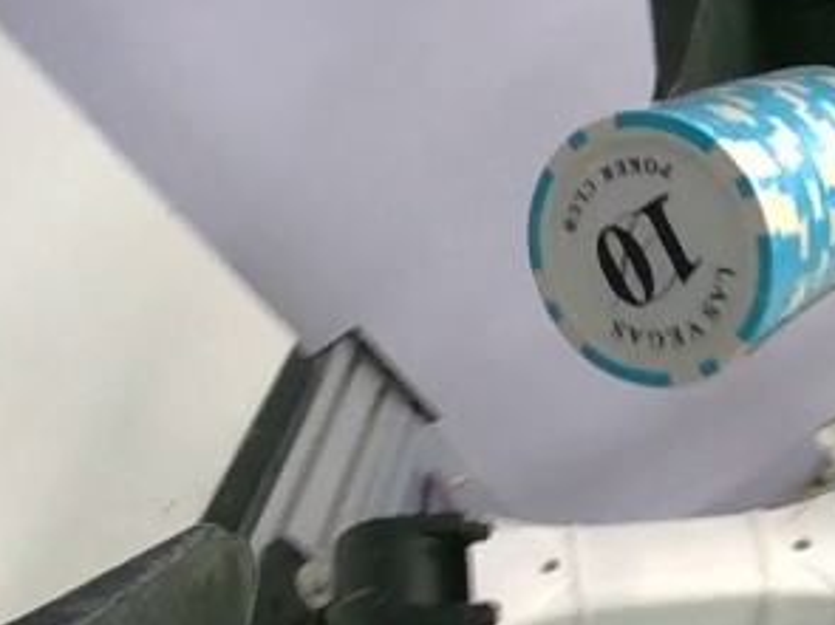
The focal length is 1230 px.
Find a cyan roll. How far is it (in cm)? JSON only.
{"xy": [720, 207], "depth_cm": 16.4}
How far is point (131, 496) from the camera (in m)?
0.63
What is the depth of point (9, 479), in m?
0.57
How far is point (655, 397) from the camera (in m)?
0.87
